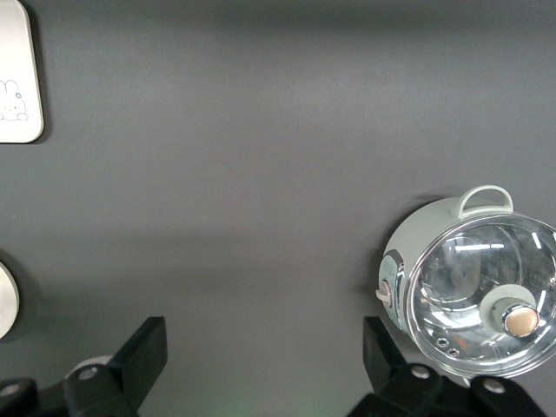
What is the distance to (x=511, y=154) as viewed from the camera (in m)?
0.543

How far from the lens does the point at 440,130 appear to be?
53.8 cm

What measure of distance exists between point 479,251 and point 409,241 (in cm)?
12.5

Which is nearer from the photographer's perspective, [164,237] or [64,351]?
[164,237]

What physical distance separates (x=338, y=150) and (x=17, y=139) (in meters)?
0.528

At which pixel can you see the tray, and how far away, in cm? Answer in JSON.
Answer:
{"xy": [17, 78], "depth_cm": 53.2}

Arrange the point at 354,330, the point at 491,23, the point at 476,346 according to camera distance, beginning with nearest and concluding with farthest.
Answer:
the point at 476,346, the point at 491,23, the point at 354,330

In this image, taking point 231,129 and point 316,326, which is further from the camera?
point 316,326

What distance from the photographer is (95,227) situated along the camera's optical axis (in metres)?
0.582

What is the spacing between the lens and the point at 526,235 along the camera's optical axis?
0.464 m

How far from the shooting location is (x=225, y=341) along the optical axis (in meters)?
0.621

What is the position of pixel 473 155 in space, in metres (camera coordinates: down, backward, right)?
(-0.088, -0.545, 0.316)

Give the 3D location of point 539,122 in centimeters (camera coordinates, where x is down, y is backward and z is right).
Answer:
(-13.9, -53.2, 41.5)

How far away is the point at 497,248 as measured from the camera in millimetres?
506

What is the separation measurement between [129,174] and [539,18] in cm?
68.6

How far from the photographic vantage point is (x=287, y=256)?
0.586 metres

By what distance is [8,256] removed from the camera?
0.596 m

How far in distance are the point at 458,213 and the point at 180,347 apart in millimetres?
525
